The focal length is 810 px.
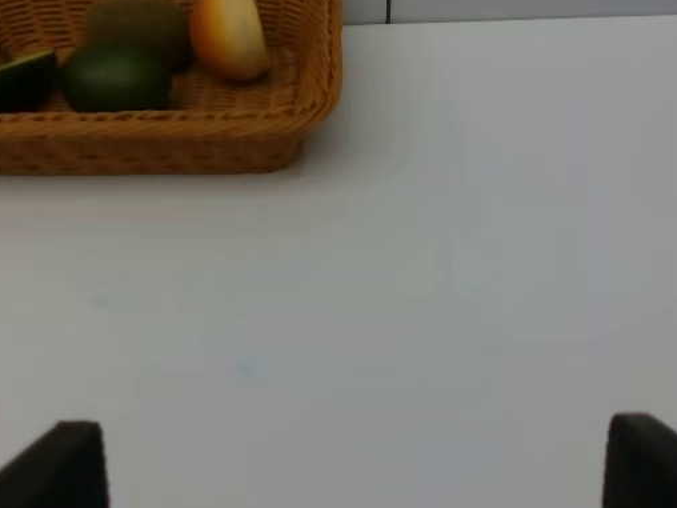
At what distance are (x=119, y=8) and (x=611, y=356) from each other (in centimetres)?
41.3

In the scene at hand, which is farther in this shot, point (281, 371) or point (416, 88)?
point (416, 88)

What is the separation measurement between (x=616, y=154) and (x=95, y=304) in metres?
0.360

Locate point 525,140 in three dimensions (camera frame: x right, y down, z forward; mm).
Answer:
(132, -80, 574)

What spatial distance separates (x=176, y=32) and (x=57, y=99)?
0.100 m

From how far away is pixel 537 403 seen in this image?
43.2 cm

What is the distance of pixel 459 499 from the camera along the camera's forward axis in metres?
0.396

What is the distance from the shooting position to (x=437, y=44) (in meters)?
0.651

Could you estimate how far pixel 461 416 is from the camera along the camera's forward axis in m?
0.427

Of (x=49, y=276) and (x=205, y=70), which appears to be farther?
(x=205, y=70)

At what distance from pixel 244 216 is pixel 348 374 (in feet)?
0.448

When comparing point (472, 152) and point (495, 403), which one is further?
point (472, 152)

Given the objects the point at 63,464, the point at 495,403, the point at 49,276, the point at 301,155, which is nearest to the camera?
the point at 63,464

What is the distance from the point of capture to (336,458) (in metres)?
0.411

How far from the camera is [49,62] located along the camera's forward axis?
56.9 cm

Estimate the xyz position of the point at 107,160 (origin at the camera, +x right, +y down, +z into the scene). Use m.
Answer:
(-0.149, -0.060, 0.525)

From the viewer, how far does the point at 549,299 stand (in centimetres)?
47.9

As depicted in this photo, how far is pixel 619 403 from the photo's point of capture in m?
0.432

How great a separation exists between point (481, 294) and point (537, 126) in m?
0.165

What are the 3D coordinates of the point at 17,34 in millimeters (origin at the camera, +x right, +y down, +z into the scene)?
(-249, -171, 636)

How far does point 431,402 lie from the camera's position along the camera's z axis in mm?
433

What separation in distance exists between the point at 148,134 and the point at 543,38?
0.344 metres

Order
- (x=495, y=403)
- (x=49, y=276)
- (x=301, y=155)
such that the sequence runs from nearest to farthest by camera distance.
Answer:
1. (x=495, y=403)
2. (x=49, y=276)
3. (x=301, y=155)
